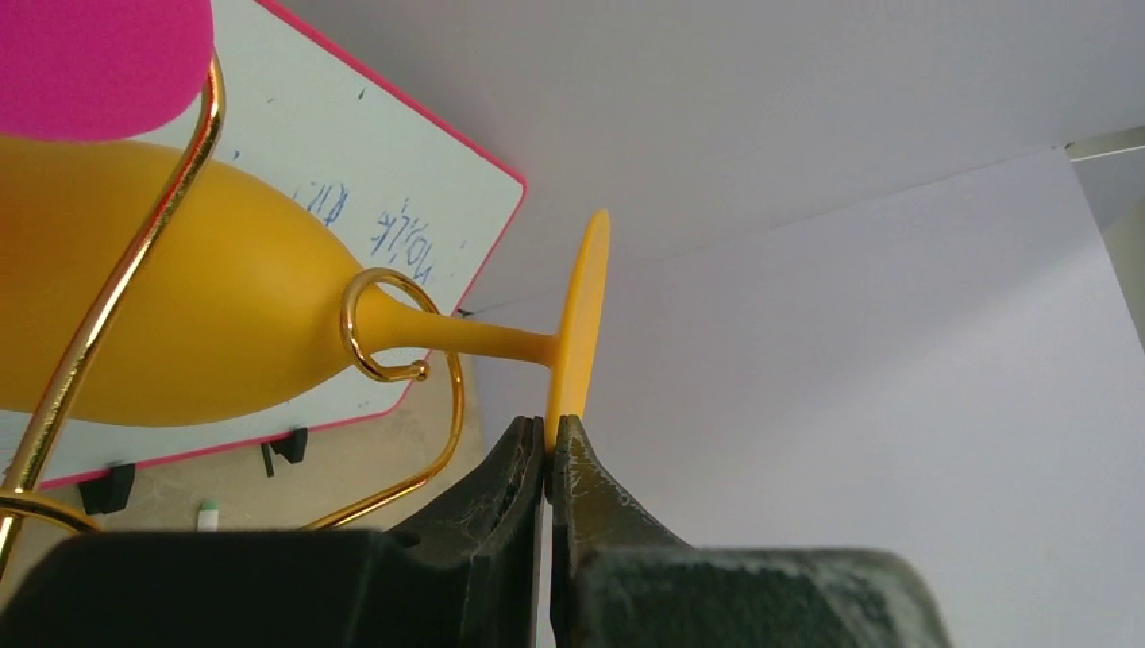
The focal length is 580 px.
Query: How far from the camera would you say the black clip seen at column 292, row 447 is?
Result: 0.497 m
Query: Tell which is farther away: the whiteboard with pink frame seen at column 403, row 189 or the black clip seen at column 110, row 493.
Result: The whiteboard with pink frame
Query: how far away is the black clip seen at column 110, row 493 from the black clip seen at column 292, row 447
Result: 0.150 m
